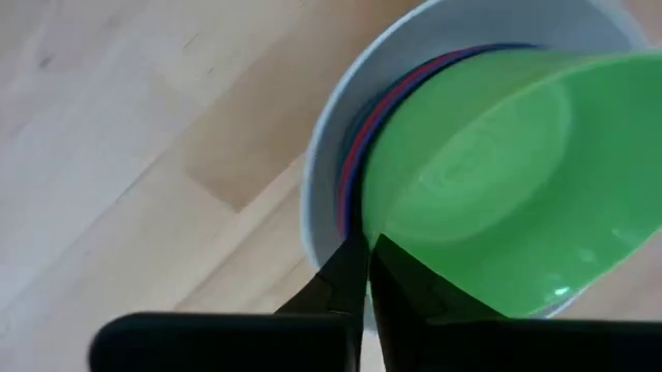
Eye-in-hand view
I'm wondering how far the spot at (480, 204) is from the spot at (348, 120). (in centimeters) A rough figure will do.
Roughly 8 centimeters

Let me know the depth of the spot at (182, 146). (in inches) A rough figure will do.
Roughly 6 inches

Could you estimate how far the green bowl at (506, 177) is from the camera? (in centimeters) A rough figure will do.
Roughly 15 centimeters

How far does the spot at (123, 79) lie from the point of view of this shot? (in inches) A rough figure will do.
Roughly 6 inches

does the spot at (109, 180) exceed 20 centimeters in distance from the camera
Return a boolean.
False

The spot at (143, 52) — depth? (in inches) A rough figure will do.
Roughly 6 inches

